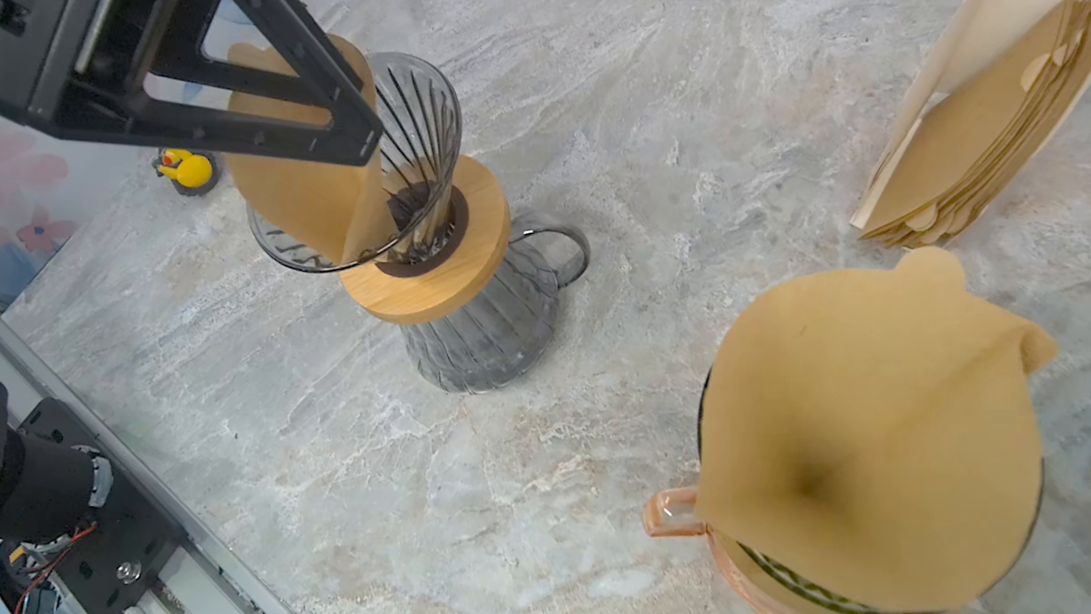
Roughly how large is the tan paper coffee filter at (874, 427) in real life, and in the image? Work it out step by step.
Actual span ≈ 9.3 cm
Endpoints: (855, 600), (892, 271)
Apparent span = √((892 − 855)² + (600 − 271)²) = 331 px
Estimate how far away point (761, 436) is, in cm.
20.5
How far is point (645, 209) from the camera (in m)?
0.432
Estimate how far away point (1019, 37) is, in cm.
32.6
